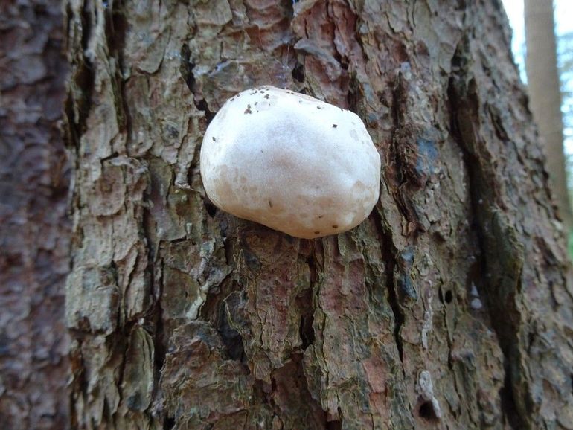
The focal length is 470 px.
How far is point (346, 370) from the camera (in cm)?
17.7
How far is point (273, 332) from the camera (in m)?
0.17
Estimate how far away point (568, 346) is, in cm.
22.4
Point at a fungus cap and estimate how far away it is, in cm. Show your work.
Pixel: (291, 164)
Edge pixels: (205, 135), (379, 190)
Size in pixels = sqrt((379 - 205)**2 + (190 - 135)**2) = 182 px
True size ~ 6.3 cm
Distance = focal length * true size / size in pixels = 470 * 6.3 / 182 = 16.3 cm
